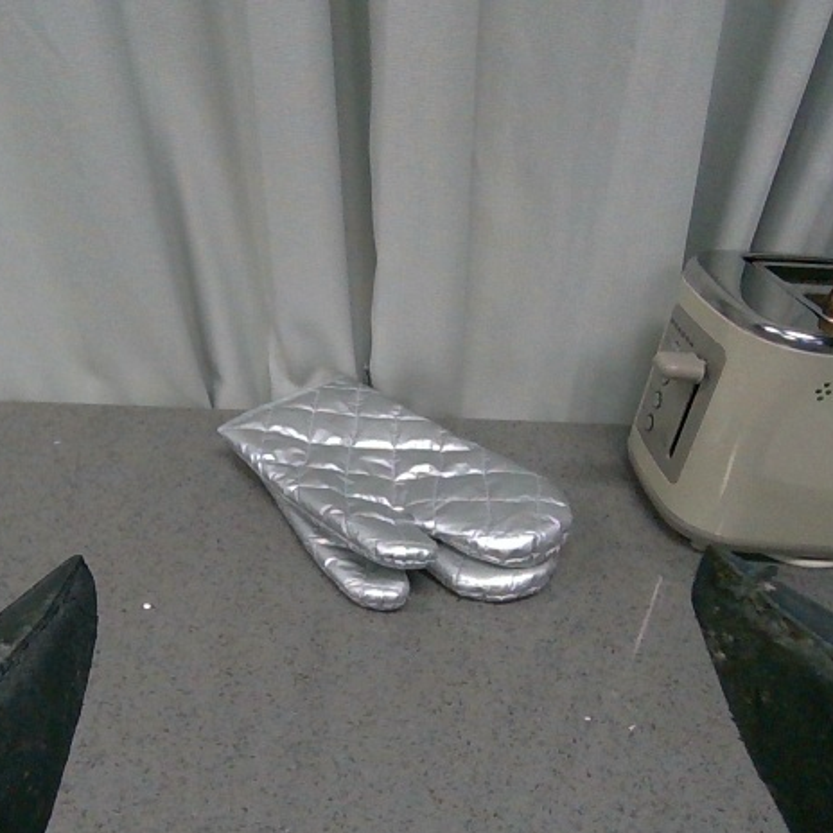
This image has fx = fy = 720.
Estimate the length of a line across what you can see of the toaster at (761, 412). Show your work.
Physical span ~ 22.6 cm
Opposite edges: (761, 255), (761, 552)
Span in pixels = 552 - 255 = 297 px
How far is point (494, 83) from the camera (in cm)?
53.7
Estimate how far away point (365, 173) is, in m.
0.581
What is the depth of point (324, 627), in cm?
46.7
